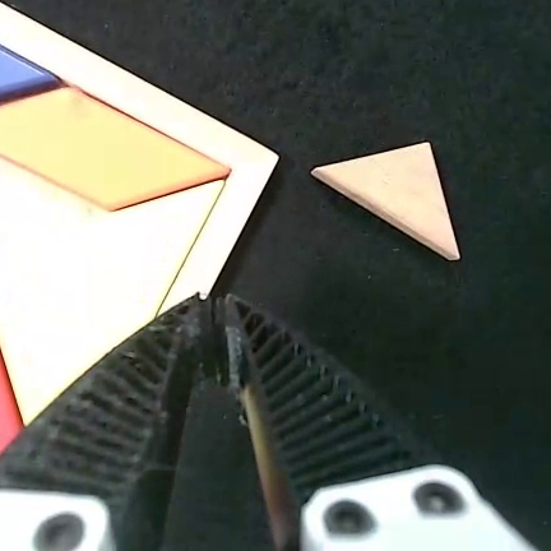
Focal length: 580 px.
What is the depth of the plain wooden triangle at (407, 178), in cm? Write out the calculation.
True size: about 2.6 cm
Edges: (382, 219), (429, 144)
Size in the image = sqrt((429 - 382)^2 + (219 - 144)^2) = 89 px
Depth = focal length * true size / size in the image = 580 * 2.6 / 89 = 16.9 cm
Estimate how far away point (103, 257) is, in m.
0.162
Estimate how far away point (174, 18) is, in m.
0.171
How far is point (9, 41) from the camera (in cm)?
15.9
